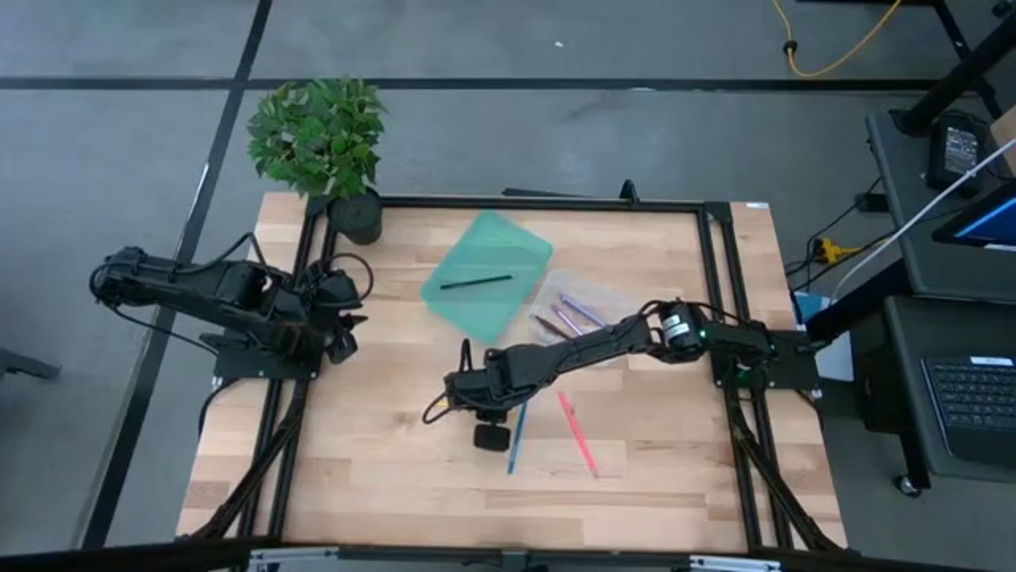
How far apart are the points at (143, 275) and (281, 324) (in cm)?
20.0
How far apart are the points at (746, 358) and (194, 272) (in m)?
0.907
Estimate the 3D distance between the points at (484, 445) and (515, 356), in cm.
21.0
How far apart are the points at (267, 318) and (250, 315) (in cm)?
2.3
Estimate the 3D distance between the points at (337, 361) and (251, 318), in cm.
16.1
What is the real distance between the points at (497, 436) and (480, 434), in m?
0.031
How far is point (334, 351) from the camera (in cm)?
83.1
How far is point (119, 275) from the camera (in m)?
0.730
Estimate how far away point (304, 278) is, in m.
0.885
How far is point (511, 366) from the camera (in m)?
0.772
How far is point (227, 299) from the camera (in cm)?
69.5
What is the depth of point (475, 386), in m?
0.797
